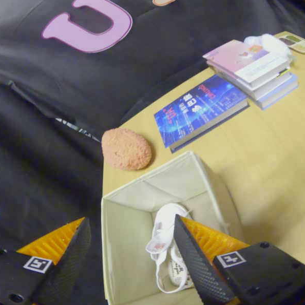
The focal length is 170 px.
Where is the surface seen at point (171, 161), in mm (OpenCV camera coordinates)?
(27, 14, 242)

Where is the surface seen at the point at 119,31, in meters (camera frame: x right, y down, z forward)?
(-0.103, -0.516, 0.458)

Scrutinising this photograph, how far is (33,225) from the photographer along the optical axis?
1.436 ft

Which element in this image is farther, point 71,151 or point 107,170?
point 71,151

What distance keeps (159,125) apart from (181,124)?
0.07m

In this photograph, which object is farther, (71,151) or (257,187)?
(71,151)

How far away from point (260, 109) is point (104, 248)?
0.48m

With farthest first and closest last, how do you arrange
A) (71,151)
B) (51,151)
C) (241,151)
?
1. (71,151)
2. (51,151)
3. (241,151)

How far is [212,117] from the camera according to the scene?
399 mm

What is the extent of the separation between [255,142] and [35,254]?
0.42 m

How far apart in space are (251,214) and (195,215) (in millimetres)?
121

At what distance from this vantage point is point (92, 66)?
1.865 ft

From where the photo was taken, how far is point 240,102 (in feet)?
1.20

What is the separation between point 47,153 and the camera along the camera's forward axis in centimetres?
63.1

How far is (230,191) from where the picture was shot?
1.035ft

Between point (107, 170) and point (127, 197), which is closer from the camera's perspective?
point (127, 197)

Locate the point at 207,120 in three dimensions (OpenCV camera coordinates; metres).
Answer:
(0.139, -0.093, 0.405)

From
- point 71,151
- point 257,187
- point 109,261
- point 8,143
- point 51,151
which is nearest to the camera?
point 109,261

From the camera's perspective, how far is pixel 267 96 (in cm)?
32.6

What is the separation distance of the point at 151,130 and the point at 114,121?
0.31m

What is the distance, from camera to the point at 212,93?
0.44 m

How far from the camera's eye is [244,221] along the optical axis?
0.26 m

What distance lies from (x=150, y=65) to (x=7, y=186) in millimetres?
767
